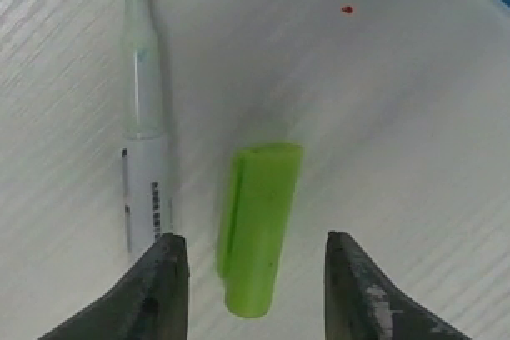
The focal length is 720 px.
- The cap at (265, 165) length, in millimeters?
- That's around 41 mm.
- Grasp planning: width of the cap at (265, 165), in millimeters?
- Probably around 14 mm.
